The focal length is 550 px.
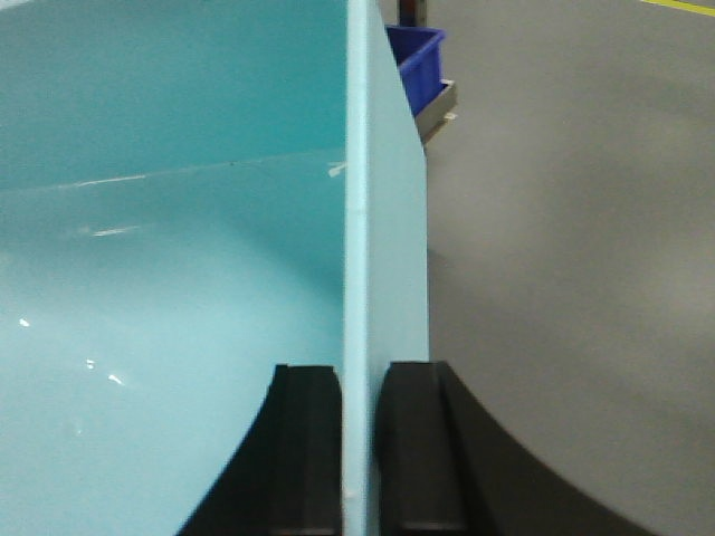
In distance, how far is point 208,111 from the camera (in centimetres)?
23.1

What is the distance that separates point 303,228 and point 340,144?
0.052 m

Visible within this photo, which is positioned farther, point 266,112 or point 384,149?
point 266,112

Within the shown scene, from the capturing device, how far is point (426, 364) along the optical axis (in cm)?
11.4

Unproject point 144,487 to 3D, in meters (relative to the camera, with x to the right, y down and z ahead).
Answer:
(-0.078, 0.088, 0.206)

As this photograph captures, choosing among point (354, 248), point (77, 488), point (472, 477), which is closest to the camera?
point (472, 477)

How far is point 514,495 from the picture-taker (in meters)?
0.075

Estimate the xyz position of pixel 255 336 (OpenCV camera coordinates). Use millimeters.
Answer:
(-41, 35, 221)

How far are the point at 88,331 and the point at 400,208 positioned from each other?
0.472 ft

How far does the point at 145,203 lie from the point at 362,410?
19.9 centimetres

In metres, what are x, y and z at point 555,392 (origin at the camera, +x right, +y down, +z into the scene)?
(0.461, 0.331, 1.288)

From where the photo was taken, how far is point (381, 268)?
0.134 m

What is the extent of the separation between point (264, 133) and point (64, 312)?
11.4 cm

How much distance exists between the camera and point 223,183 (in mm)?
259

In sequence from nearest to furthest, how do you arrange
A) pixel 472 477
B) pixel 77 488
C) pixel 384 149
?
pixel 472 477, pixel 384 149, pixel 77 488

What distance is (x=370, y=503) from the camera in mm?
73

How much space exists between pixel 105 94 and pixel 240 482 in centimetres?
19.8

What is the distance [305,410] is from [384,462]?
0.71 inches

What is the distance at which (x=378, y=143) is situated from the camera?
0.147 metres

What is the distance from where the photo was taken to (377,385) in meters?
0.105

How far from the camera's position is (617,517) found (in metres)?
0.072

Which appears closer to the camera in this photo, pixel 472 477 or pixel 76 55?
pixel 472 477

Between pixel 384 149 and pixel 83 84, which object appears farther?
pixel 83 84
